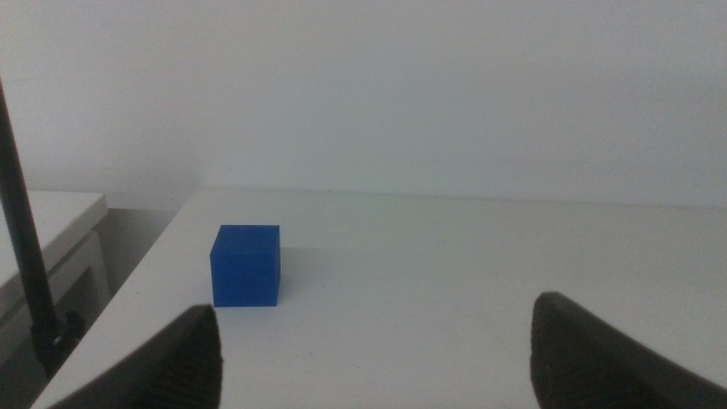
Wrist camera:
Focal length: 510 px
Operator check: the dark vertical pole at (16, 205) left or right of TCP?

left

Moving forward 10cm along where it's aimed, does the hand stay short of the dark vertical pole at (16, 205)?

yes

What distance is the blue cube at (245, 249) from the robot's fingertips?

31.9cm

